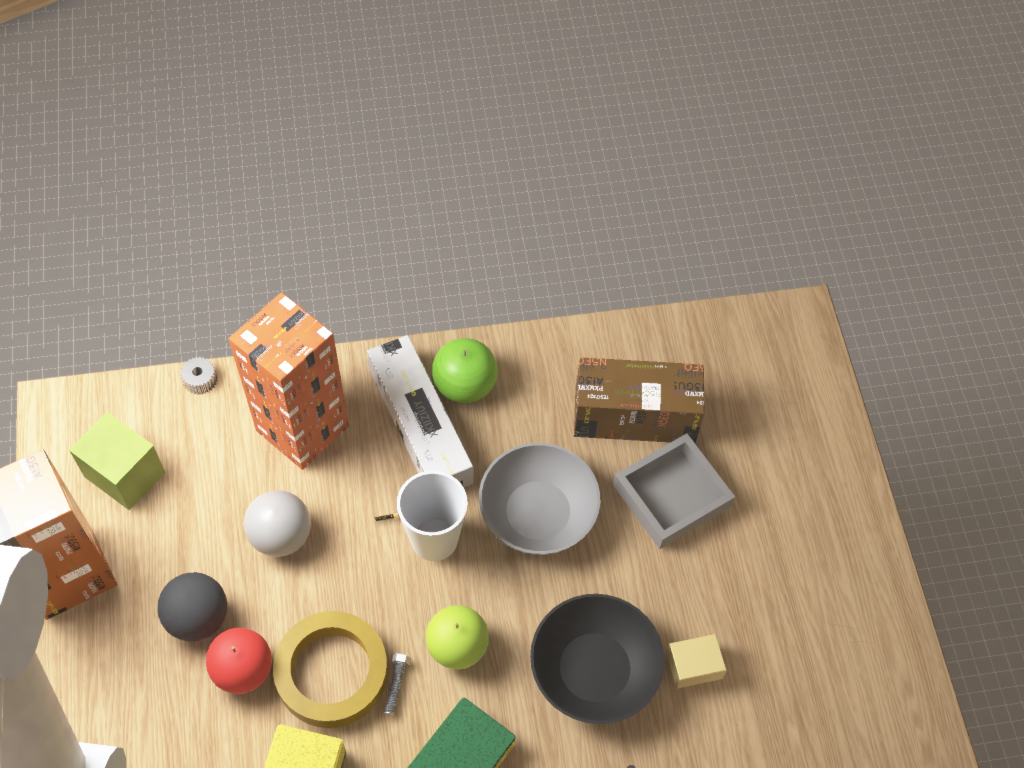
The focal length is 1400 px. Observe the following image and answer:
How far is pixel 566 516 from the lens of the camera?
1.450 meters

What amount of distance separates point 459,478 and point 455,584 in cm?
10.9

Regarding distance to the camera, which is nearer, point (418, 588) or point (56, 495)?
point (56, 495)

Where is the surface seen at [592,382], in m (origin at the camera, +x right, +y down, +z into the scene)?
(0.084, -0.002, 1.452)

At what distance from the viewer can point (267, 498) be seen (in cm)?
138.8

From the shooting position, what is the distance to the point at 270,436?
1.468m

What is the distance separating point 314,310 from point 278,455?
821mm

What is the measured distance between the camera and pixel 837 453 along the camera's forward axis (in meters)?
1.498

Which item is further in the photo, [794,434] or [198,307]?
[198,307]

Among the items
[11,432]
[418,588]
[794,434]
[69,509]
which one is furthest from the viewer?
[11,432]

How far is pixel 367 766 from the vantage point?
4.345ft

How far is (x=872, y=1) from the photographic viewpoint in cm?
263.8

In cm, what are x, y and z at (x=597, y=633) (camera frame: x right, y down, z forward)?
(8.5, 24.8, 138.9)

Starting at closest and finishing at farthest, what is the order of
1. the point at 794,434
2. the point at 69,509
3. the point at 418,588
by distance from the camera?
the point at 69,509 < the point at 418,588 < the point at 794,434

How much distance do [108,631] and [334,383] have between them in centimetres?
33.1

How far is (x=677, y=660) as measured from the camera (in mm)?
1352

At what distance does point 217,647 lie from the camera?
52.08 inches

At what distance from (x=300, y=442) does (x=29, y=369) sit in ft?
3.149

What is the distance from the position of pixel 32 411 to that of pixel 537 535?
1.831ft

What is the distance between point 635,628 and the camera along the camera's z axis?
1377mm

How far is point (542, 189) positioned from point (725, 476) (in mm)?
1035

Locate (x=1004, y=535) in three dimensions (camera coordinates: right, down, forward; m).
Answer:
(0.743, 0.229, 2.110)

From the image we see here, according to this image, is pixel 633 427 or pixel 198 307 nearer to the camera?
pixel 633 427
